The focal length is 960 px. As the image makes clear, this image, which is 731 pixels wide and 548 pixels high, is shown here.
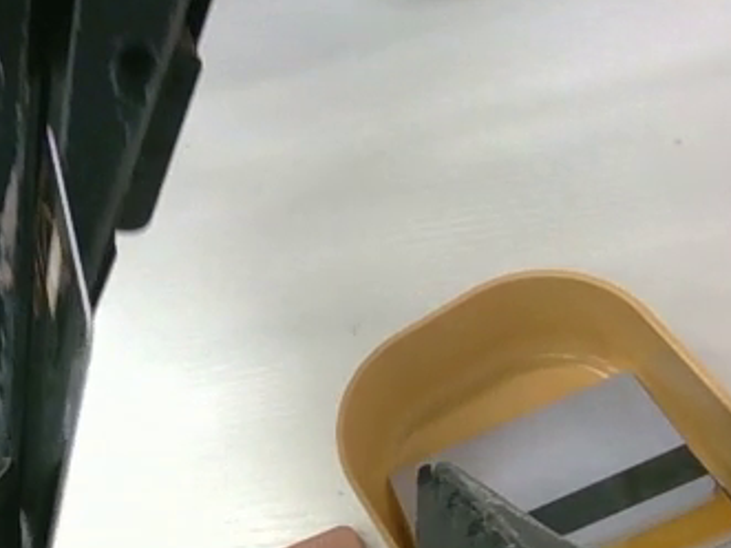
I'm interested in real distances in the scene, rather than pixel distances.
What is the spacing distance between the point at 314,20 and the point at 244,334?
0.175 meters

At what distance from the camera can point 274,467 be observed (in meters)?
0.339

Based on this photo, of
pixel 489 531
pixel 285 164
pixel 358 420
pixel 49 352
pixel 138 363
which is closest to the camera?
pixel 489 531

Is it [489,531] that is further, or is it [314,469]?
[314,469]

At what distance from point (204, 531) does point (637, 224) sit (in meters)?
0.191

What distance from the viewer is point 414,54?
1.452 feet

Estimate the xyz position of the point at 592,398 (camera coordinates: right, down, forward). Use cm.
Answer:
(7.1, 4.1, 31.7)

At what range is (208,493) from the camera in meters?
0.339

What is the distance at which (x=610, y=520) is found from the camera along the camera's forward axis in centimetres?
28.4

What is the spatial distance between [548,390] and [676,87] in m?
0.141

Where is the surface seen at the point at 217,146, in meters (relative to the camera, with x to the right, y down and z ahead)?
(-0.069, -0.058, 0.441)

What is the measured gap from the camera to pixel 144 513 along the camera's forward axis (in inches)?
13.37

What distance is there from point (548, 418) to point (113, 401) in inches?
6.65

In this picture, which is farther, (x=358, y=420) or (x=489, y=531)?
(x=358, y=420)

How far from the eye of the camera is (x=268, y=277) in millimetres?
390

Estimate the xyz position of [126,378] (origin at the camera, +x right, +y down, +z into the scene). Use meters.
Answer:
(-0.097, 0.042, 0.377)

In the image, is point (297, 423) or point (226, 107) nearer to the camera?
point (297, 423)

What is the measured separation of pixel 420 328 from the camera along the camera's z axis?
0.308 m

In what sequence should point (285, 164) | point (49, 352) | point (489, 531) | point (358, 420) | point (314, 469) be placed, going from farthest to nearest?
point (285, 164) → point (314, 469) → point (358, 420) → point (49, 352) → point (489, 531)

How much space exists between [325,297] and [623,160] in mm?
123

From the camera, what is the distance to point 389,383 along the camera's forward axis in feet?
1.023

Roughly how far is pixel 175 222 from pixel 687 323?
212mm

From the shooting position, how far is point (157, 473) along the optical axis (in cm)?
34.8
